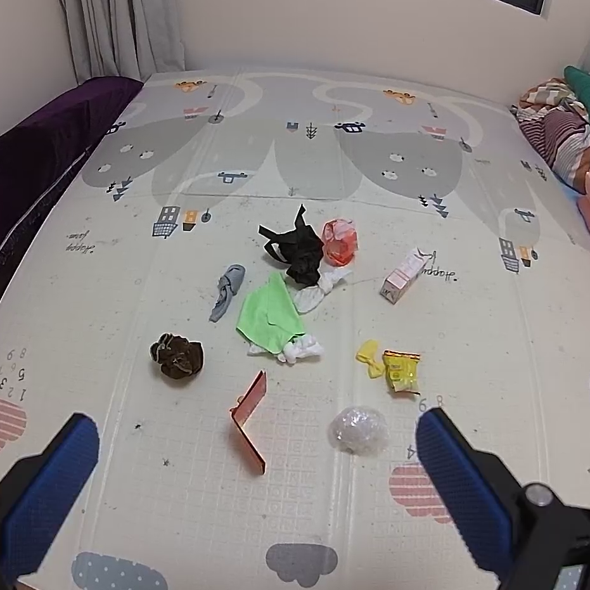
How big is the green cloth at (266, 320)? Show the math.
True size ≈ 11.1 cm
Edge pixels: (246, 338), (291, 300)
Apparent size = √((291 - 246)² + (338 - 300)²) = 59 px
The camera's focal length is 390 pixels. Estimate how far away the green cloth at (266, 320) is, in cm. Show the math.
Depth = focal length · true size / apparent size = 390 · 11.1 / 59 = 73.4 cm
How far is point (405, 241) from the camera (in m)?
0.795
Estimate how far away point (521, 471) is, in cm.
51.8
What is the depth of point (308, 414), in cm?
60.4
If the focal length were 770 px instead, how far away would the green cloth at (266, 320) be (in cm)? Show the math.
Depth = focal length · true size / apparent size = 770 · 11.1 / 59 = 144.9 cm
